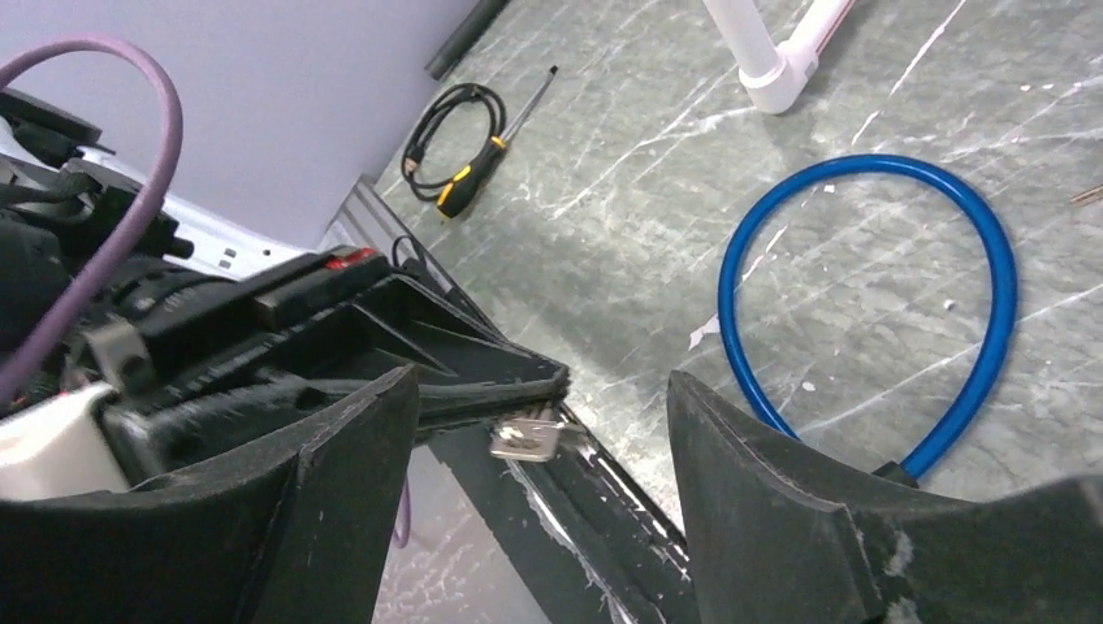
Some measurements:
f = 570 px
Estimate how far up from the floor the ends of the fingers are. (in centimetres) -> 27.7 cm.
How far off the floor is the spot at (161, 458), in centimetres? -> 32.9 cm.
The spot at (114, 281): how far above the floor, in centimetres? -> 33.1 cm.
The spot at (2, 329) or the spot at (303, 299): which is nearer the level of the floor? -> The spot at (303, 299).
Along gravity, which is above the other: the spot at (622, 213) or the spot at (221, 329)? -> The spot at (221, 329).
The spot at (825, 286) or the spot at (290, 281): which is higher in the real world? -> The spot at (290, 281).
